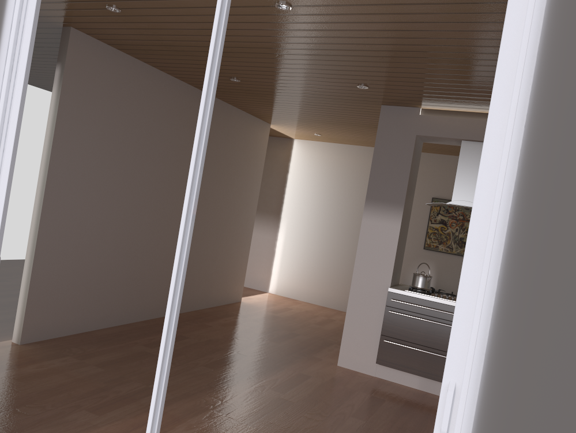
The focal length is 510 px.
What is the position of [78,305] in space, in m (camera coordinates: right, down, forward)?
(-1.98, 0.84, 4.82)

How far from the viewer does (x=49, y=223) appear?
14.4 ft

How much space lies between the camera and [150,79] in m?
5.21

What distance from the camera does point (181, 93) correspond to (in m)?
5.69

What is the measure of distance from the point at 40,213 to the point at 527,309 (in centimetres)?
396

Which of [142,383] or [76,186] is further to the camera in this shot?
[76,186]

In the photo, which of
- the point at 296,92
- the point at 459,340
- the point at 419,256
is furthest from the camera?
the point at 419,256

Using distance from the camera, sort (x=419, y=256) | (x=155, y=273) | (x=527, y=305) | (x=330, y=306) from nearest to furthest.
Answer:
(x=527, y=305) < (x=155, y=273) < (x=419, y=256) < (x=330, y=306)

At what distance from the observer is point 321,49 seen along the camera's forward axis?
12.4ft

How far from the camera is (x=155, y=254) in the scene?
5.72 meters

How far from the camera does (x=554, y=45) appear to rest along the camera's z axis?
1463mm

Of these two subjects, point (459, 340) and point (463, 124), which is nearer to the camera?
point (459, 340)

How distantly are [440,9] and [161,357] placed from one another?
2.25 metres

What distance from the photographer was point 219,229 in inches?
270

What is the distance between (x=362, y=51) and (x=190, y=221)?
7.27 ft

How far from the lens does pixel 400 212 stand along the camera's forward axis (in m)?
5.07

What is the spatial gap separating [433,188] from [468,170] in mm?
2961

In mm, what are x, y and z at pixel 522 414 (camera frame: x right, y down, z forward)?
(663, 558, 1448)

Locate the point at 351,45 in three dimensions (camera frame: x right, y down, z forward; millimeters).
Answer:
(442, -1191, 3557)

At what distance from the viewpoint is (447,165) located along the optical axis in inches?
306

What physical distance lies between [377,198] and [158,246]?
249cm

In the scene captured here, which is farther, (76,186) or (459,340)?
(76,186)

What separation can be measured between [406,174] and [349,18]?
7.48 ft
